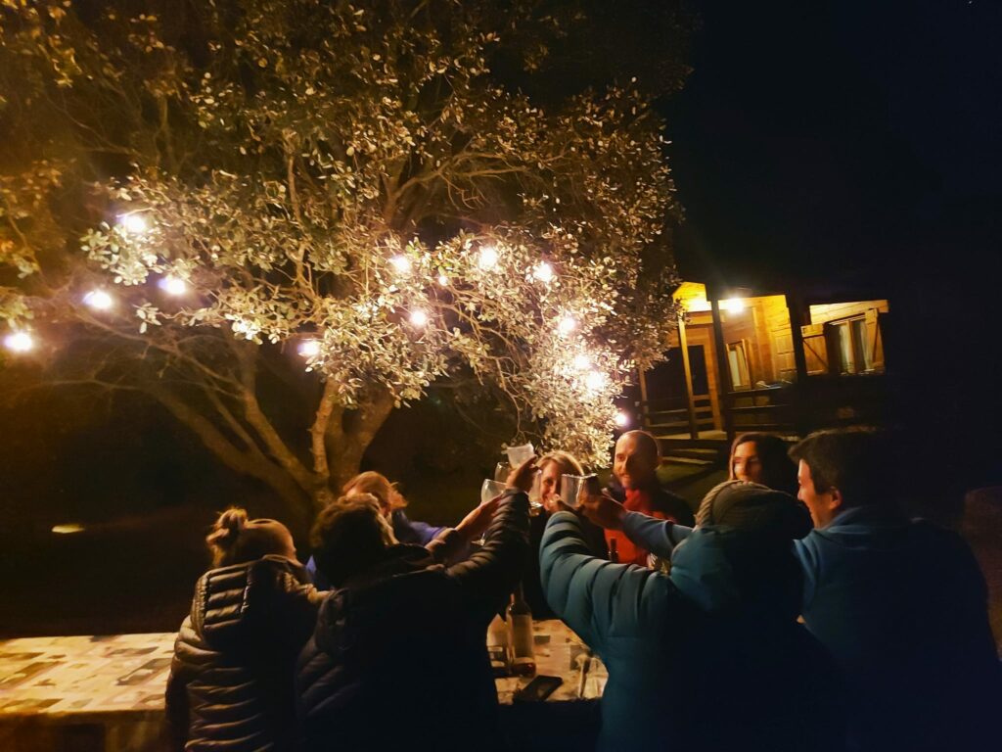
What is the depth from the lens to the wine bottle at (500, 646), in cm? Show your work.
Edges: (496, 616), (500, 677)
Physical span across the line of sight ≈ 31.9 cm
Span in pixels = √((500 - 496)² + (677 - 616)²) = 61 px
Focal length ≈ 640 px
Depth = focal length · physical span / span in pixels = 640 · 31.9 / 61 = 334.7 cm
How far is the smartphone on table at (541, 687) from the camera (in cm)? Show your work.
Edges: (512, 700), (563, 680)
Physical span across the line of sight ≈ 24.8 cm
Span in pixels = √((563 - 512)² + (700 - 680)²) = 55 px
Depth = focal length · physical span / span in pixels = 640 · 24.8 / 55 = 288.6 cm
